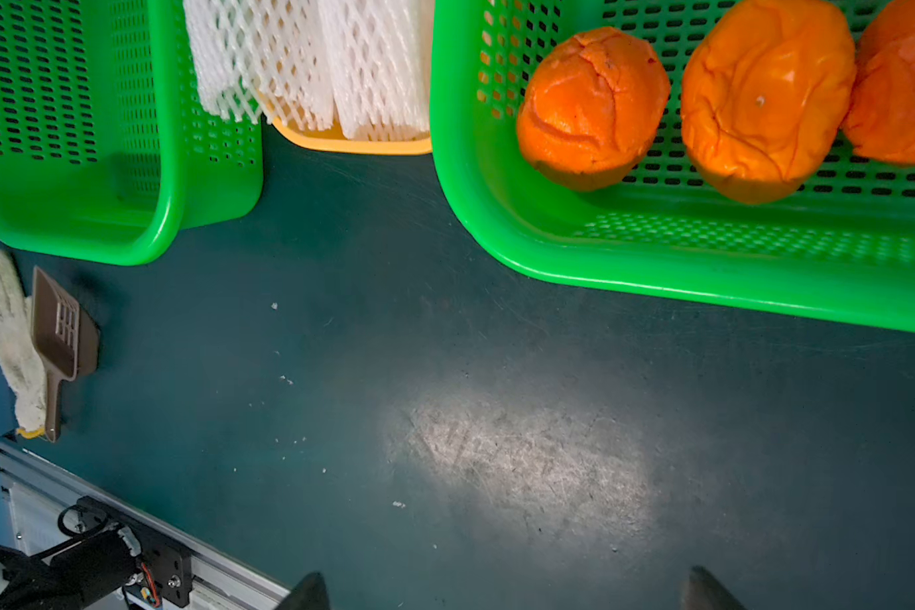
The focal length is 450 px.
Q: Looking at the frame, which way is the perforated green plastic basket at pixel x=894, y=235 from the orange at pixel x=597, y=91, up or down?
A: down
Q: Which horizontal direction does the perforated green plastic basket at pixel x=894, y=235 take toward the orange at pixel x=597, y=91 in this image, right or left?
A: left
Q: Is 0.08 metres forward too short, in the sense that the gripper's fingertips would stop short of the perforated green plastic basket at pixel x=894, y=235?
A: yes
